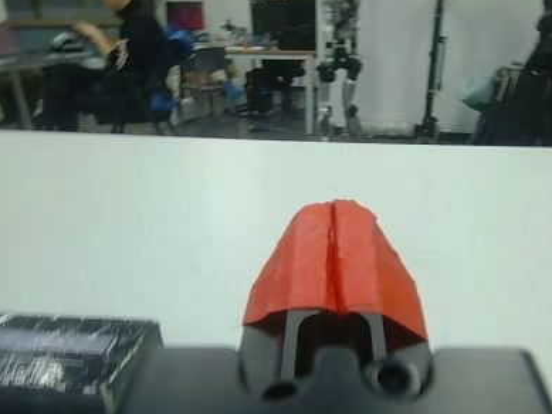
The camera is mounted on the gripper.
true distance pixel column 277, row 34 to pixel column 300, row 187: 3.34 m
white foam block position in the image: No white foam block in view
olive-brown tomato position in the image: Not found
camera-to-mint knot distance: No mint knot visible
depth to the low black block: 0.22 m
